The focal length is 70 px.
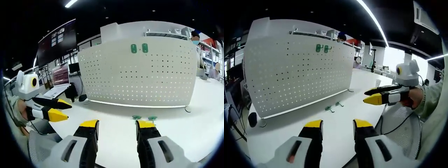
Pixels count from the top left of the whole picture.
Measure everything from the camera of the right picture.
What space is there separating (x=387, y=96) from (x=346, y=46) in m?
0.444

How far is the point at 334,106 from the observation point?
0.428 metres

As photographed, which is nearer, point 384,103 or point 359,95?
point 384,103

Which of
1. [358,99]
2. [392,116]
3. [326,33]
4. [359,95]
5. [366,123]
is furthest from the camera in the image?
[326,33]

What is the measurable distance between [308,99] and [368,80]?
0.921 metres

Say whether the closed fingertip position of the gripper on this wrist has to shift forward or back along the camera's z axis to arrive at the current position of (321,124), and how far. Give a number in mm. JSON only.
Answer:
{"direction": "back", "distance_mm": 35}

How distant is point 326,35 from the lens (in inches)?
98.68

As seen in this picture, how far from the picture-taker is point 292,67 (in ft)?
0.894

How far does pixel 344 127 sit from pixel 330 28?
12.916 feet

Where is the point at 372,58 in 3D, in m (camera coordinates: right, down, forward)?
(2.619, -2.018, 4.853)

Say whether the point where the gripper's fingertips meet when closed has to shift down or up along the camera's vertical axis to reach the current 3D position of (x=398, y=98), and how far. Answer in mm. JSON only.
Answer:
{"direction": "up", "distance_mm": 20}

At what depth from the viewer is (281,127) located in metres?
0.213

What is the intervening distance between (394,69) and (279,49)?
610.6cm

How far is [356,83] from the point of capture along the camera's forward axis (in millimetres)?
858

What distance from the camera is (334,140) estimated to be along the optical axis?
0.727ft

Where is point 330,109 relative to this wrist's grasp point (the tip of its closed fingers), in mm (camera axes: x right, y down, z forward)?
(-32, 79, 266)

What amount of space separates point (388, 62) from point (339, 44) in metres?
5.746

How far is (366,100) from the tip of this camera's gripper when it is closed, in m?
0.095

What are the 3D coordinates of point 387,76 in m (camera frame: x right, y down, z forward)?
(2.450, -0.460, 2.985)

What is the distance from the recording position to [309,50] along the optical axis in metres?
0.302

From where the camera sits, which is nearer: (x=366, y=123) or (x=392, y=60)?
(x=366, y=123)

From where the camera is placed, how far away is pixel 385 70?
327.0 centimetres

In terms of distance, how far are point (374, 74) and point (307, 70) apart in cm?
184.2

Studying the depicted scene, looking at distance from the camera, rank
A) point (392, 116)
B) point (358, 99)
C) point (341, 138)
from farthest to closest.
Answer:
point (358, 99) → point (392, 116) → point (341, 138)

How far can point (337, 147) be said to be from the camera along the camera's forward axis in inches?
7.49

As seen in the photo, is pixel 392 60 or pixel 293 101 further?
pixel 392 60

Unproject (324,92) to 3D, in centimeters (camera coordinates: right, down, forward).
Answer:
(-8.2, 4.2, 46.6)
